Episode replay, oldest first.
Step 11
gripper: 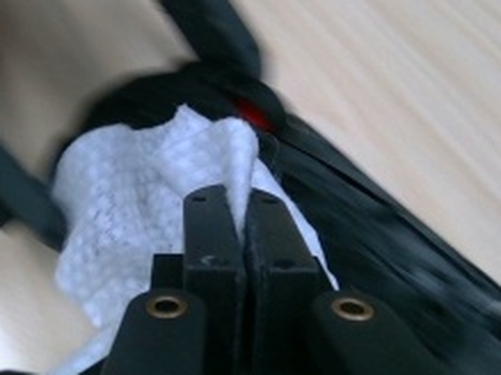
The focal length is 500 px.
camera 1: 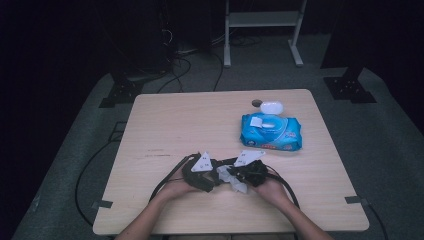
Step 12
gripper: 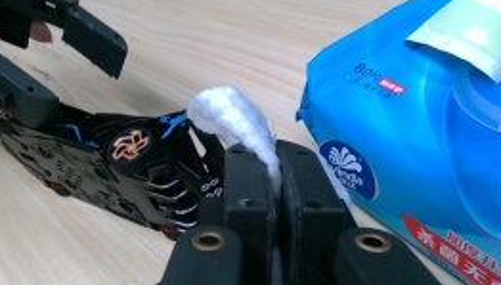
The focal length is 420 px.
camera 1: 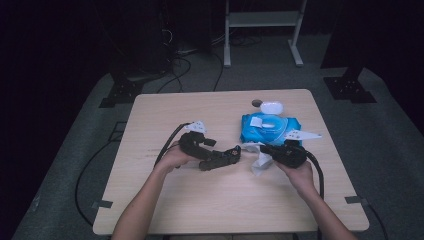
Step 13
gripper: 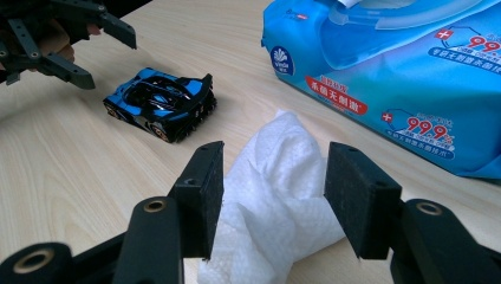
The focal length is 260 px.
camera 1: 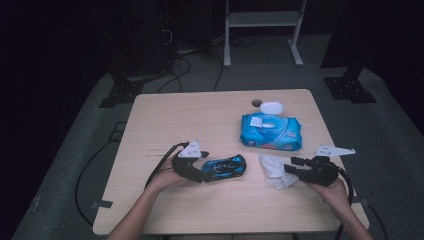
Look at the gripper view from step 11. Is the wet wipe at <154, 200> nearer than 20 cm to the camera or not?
Yes.

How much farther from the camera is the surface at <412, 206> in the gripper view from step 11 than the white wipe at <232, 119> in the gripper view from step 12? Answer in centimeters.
6.8 cm.

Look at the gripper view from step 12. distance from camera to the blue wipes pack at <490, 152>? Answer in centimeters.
14.2 cm.

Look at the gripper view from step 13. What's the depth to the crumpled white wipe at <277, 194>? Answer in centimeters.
16.1 cm.

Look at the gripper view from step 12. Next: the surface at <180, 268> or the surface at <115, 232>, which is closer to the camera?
The surface at <180, 268>.

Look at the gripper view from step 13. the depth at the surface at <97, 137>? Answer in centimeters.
27.9 cm.

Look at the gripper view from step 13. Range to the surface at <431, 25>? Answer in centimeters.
14.6 cm.

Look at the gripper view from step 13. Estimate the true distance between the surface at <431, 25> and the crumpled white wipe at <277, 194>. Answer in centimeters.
13.3 cm.

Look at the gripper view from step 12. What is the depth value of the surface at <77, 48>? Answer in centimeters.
23.3 cm.

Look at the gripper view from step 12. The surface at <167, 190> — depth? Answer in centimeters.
17.5 cm.

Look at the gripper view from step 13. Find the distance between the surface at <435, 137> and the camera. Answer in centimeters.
15.1 cm.

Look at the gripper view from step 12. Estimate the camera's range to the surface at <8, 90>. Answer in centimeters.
18.2 cm.

